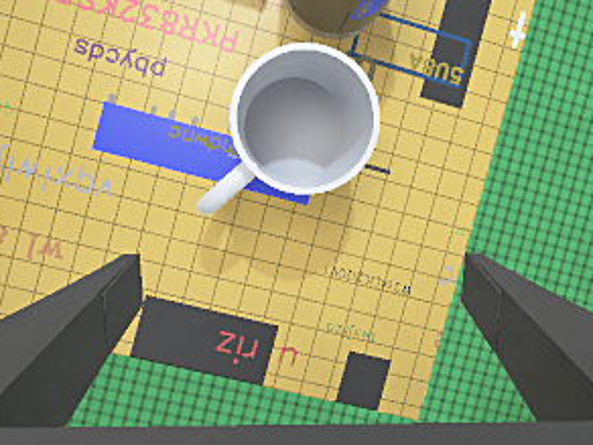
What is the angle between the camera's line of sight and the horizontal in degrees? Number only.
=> 81
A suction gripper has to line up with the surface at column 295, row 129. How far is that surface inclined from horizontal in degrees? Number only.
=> 0
